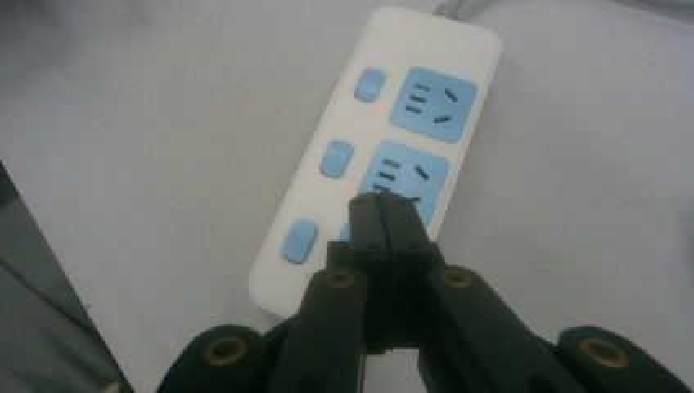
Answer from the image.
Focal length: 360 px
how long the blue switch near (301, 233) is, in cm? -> 1.8
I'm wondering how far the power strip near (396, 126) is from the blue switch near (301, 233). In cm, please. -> 6.6
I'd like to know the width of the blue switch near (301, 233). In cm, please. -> 1.2
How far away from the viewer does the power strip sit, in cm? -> 16.7
